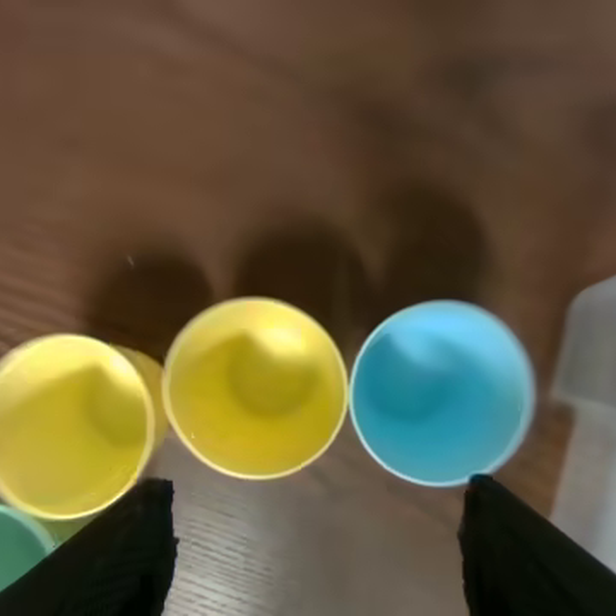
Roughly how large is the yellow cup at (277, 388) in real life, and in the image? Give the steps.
Physical size ≈ 8.0 cm
Endpoints: (163, 388), (346, 388)
Size in the image = 346 − 163 = 183 px
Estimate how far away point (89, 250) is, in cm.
32.9
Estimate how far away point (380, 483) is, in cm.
31.8
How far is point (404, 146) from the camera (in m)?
0.330
